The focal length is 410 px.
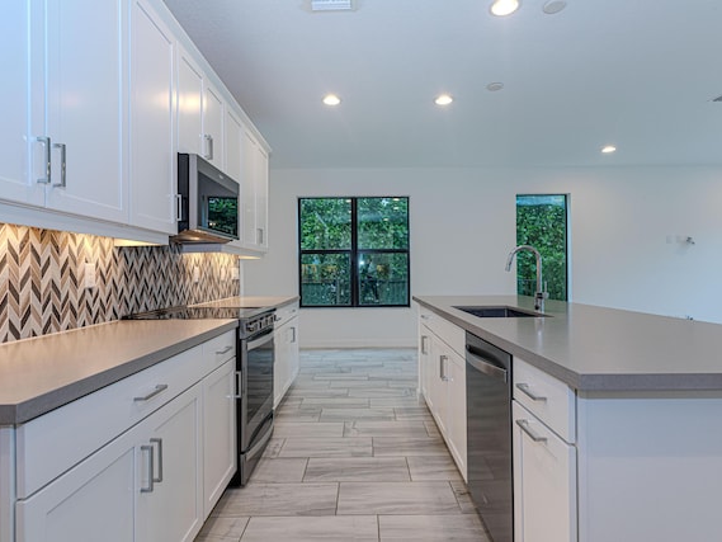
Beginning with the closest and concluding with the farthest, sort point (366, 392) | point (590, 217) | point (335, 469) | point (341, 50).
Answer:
point (335, 469)
point (341, 50)
point (366, 392)
point (590, 217)

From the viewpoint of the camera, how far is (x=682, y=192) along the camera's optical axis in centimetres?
624

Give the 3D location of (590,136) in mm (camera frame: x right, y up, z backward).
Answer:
(2653, 1554, -4777)

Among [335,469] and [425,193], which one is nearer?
[335,469]

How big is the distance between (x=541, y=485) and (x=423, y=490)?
1.10 m

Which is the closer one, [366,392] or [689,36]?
[689,36]

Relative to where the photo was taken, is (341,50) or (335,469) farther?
(341,50)

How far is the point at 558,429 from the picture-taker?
1044mm

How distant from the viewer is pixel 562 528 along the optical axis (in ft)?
3.35

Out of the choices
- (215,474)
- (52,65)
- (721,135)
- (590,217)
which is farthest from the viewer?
(590,217)

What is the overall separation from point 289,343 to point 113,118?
2.53 metres

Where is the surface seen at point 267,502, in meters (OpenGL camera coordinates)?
(-0.46, -1.13, -2.02)

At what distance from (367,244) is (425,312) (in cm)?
312

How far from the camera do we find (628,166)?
6212 millimetres

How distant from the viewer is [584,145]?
513cm

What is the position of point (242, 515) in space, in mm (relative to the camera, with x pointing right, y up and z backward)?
(-543, -1127, -1906)

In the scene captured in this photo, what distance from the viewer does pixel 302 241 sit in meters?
6.18

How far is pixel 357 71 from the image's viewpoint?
311 centimetres

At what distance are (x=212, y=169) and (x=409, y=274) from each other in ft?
13.8

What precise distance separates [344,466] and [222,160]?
2067 millimetres

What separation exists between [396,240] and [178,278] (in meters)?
3.87

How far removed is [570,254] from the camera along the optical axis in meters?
6.25

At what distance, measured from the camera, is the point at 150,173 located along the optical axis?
5.97 feet
